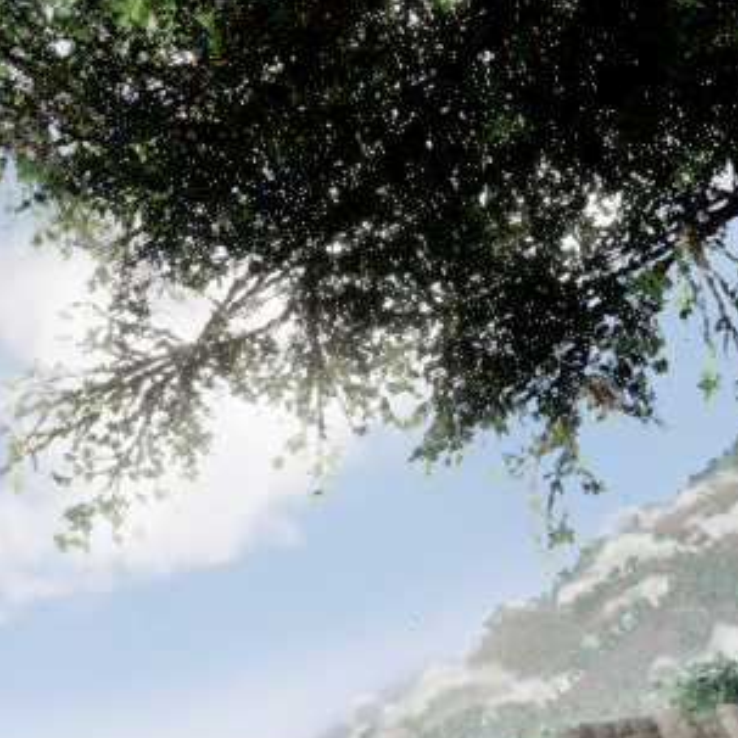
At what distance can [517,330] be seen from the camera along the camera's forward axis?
4796 millimetres

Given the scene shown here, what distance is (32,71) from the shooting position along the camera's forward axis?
416cm

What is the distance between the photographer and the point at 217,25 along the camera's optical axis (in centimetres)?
382

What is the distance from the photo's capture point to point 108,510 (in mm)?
4590

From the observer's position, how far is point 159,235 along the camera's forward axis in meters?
4.47

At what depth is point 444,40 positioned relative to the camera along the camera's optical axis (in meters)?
3.75

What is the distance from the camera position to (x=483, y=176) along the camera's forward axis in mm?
4107

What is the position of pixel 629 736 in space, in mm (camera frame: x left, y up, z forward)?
(-7329, -10569, 22003)

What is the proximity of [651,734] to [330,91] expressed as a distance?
2416 cm

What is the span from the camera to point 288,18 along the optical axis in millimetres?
3975

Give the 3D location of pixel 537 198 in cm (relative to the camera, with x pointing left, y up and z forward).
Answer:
(-90, 91, 478)

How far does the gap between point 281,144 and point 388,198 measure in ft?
3.23

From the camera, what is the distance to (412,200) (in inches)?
188

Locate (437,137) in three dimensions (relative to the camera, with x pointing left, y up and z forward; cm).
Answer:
(-32, 120, 452)
